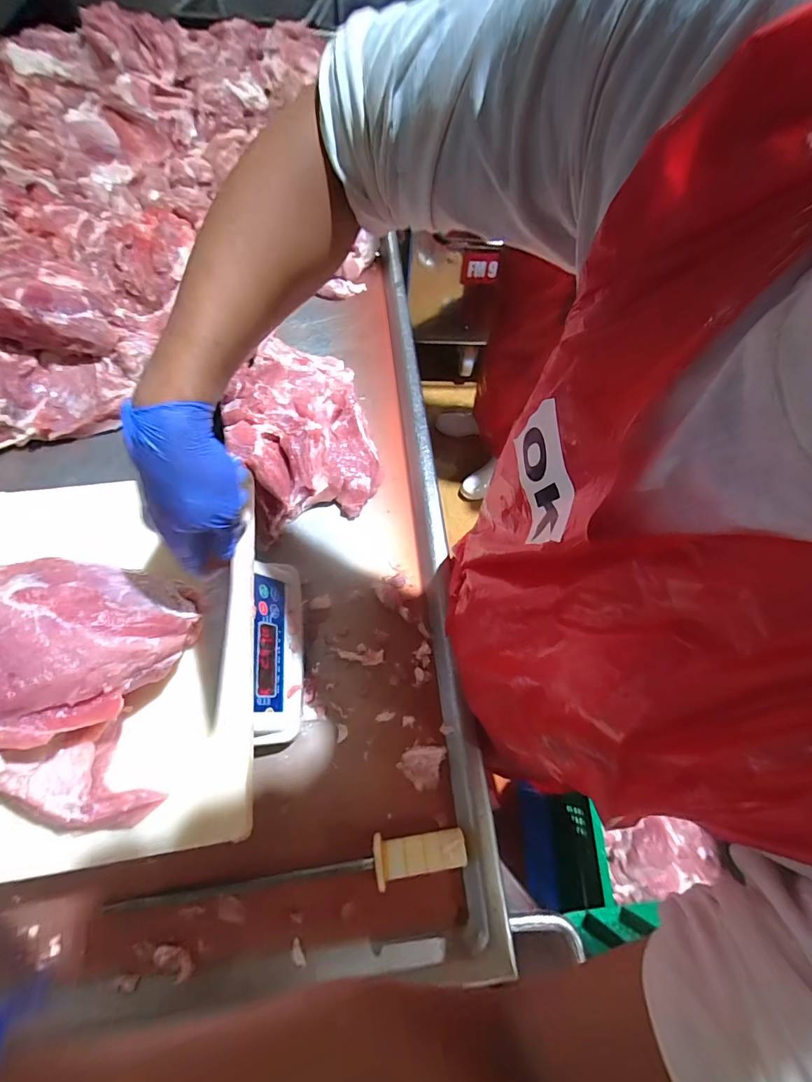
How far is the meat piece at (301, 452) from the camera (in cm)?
71.8
